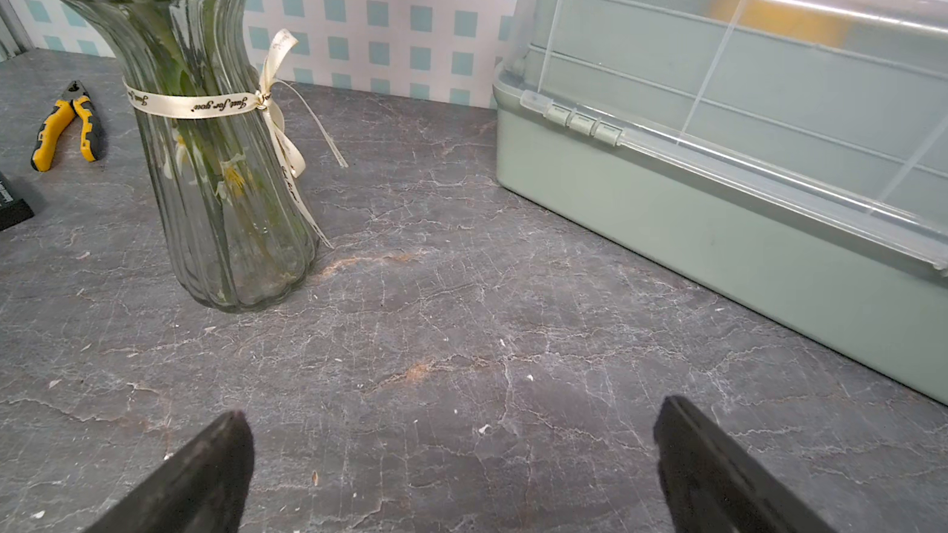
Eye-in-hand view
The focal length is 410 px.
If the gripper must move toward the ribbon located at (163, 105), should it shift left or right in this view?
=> left
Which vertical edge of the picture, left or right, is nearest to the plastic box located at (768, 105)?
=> right
